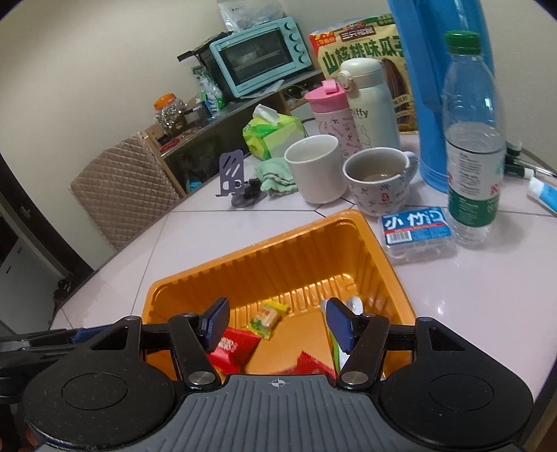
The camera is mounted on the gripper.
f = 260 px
**Question:** How far apart are the spot at (301,298) and the red packet at (233,346) in real space, point to point? Measure in cm.
**Answer:** Roughly 9.5 centimeters

**Question:** Compute the depth of the yellow-green candy at (266,318) in camera coordinates. Measure in cm.
**Answer:** Roughly 27.6 centimeters

**Question:** Estimate how far the tray at (244,254) lies from the yellow-green candy at (266,318) in the physical scene. Measure in cm.
**Answer:** Roughly 7.5 centimeters

**Question:** How much more remote from the camera is the spot at (91,190) than the red packet at (233,346)? Measure in cm.
**Answer:** Roughly 69.3 centimeters

**Question:** Relative to the camera, is the tray at (244,254) farther off than the spot at (307,113)?
**Answer:** No

**Question:** So which is further, the spot at (140,54) or the small blue box at (414,226)?
**Answer:** The spot at (140,54)

**Question:** Quick one: depth of the spot at (150,93)? Measure in cm.
**Answer:** Roughly 104.1 centimeters

